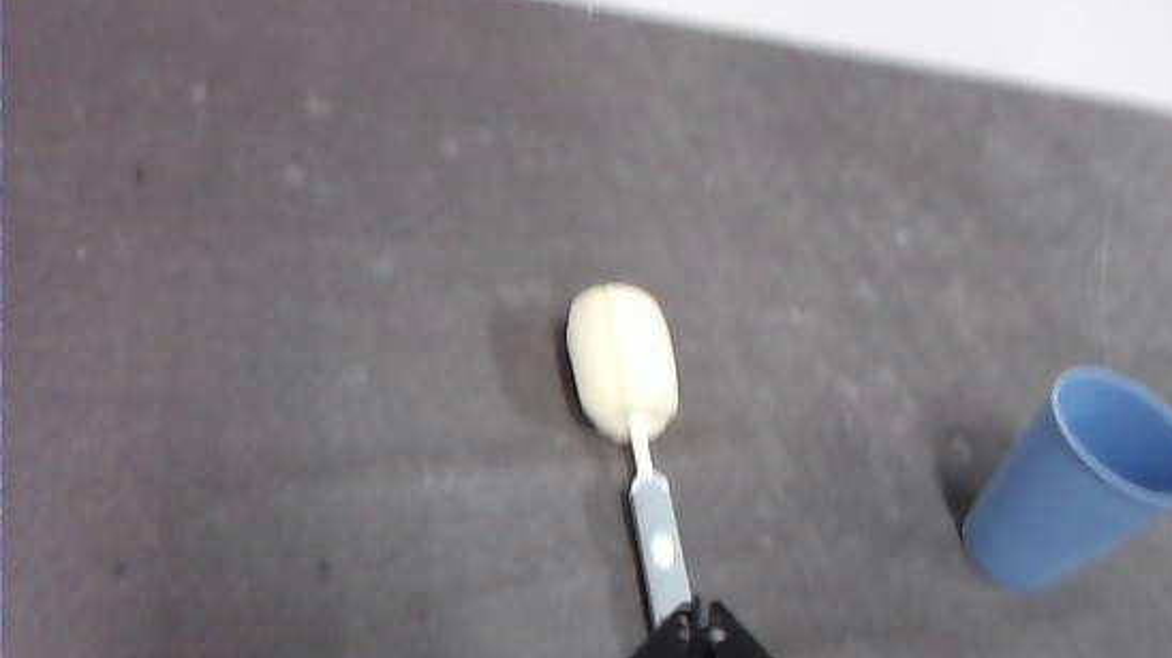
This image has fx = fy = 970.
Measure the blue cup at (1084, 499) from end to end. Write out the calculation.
Actual size ≈ 12.2 cm
Opposite edges: (1024, 587), (1155, 397)
Size in pixels = √((1155 − 1024)² + (587 − 397)²) = 231 px
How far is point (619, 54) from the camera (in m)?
0.764
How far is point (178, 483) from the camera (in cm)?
40.5
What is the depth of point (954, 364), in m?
0.655
